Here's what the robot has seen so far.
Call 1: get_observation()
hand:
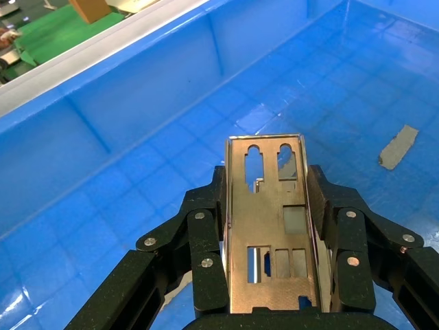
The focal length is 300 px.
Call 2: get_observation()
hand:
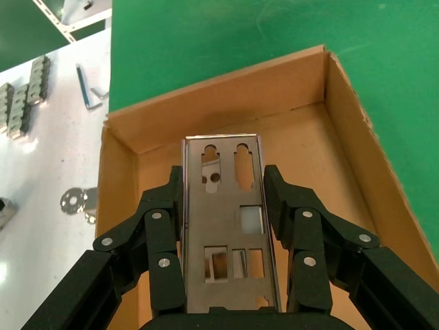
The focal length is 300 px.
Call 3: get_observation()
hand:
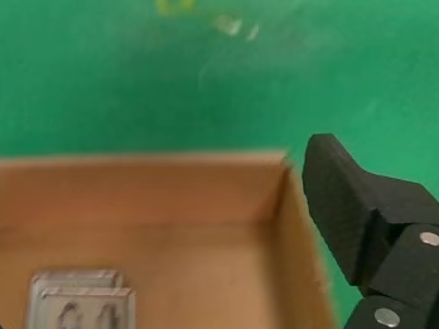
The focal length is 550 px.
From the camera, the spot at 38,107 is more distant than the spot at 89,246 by 5.7 cm.
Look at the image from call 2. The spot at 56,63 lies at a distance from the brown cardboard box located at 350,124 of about 57.0 cm.
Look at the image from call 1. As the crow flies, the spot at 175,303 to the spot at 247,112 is 16.8 cm.
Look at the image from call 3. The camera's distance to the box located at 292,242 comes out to 28.8 cm.
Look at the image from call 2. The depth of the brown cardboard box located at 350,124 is 20.4 cm.
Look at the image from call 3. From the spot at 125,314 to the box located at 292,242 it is 9.0 cm.
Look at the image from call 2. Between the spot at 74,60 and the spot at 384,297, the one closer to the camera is the spot at 384,297.
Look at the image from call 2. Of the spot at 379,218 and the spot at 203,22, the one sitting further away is the spot at 203,22.
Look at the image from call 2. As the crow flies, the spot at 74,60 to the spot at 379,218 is 57.0 cm.
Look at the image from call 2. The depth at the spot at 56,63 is 56.6 cm.
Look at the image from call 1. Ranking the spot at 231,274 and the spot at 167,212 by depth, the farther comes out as the spot at 167,212.
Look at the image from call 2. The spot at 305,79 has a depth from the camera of 22.8 cm.
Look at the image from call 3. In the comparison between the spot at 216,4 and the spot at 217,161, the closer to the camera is the spot at 217,161.
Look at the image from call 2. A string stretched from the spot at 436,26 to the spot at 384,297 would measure 26.1 cm.
